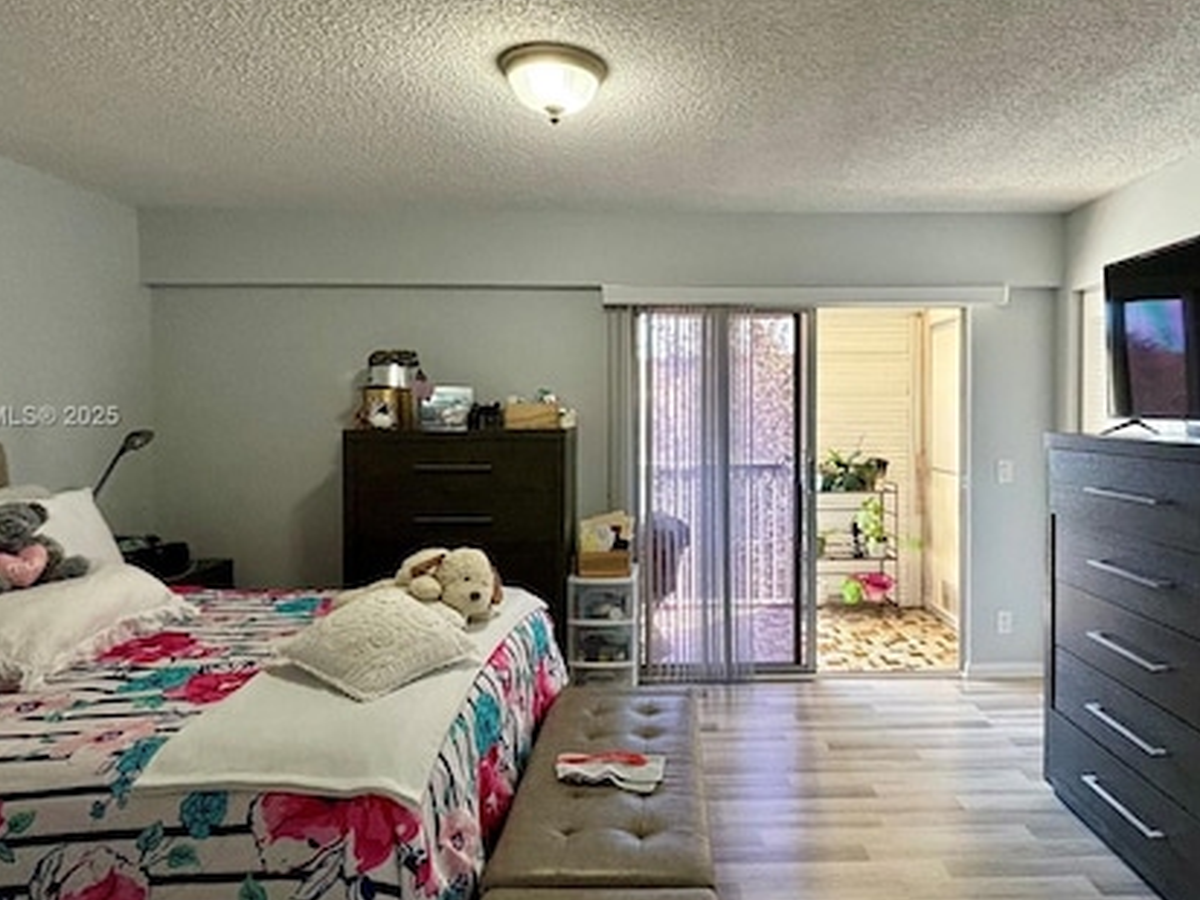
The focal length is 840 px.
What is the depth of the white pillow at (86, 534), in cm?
265.8
